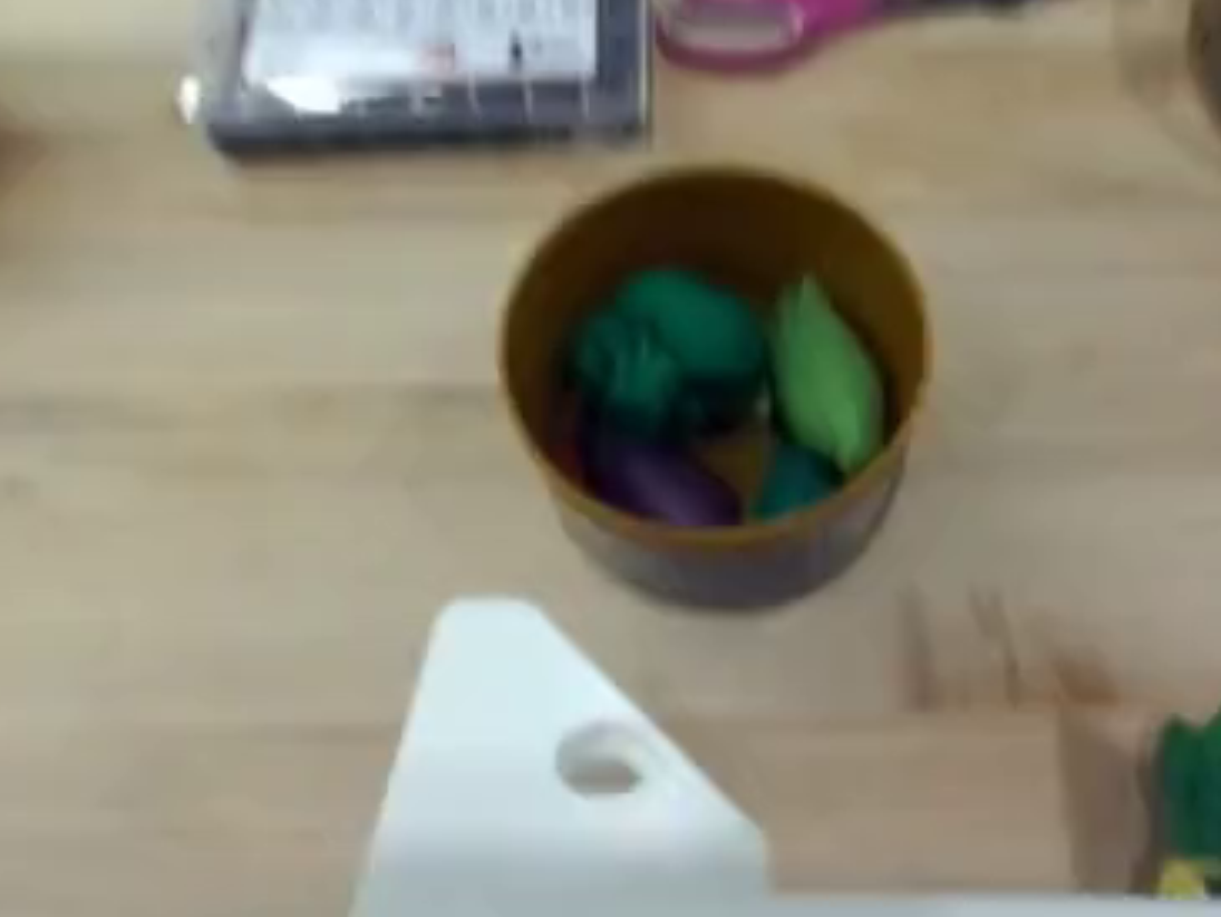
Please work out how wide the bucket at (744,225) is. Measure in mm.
143 mm, roughly.
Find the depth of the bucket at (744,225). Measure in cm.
Roughly 44.7 cm.
